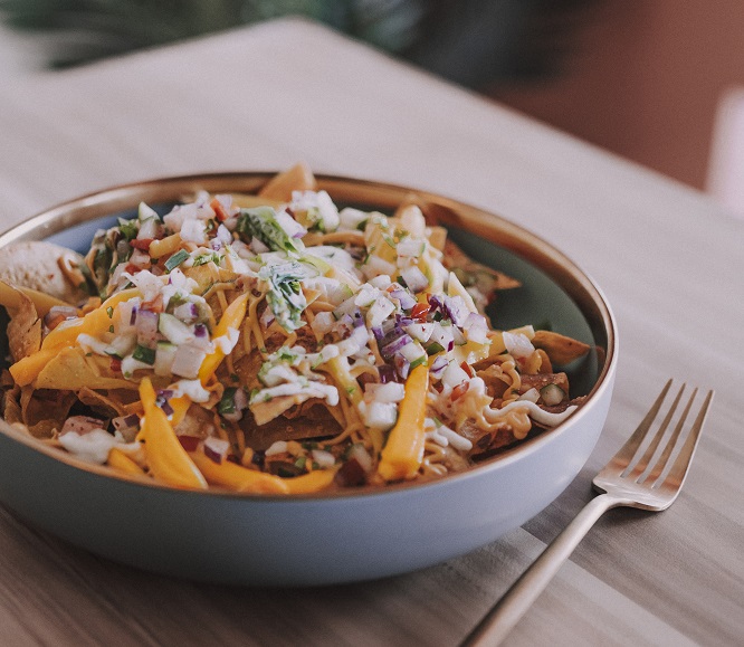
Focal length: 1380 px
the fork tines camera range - 51 cm
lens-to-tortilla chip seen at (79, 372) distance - 45 cm
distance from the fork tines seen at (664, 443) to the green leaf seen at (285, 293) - 15 cm
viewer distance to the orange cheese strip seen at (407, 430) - 43 cm
